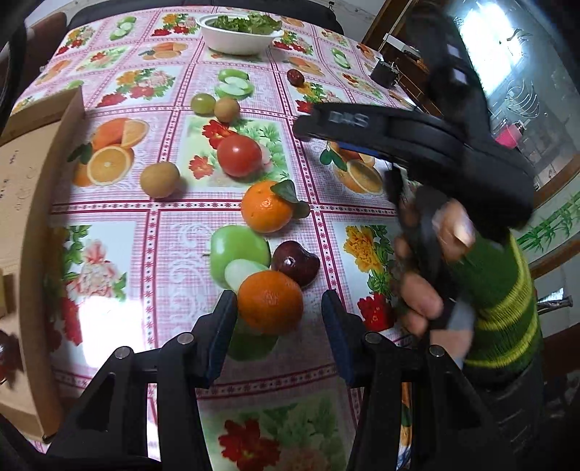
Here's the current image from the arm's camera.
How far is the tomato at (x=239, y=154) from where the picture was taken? about 14.9 centimeters
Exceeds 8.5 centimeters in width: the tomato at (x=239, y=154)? nope
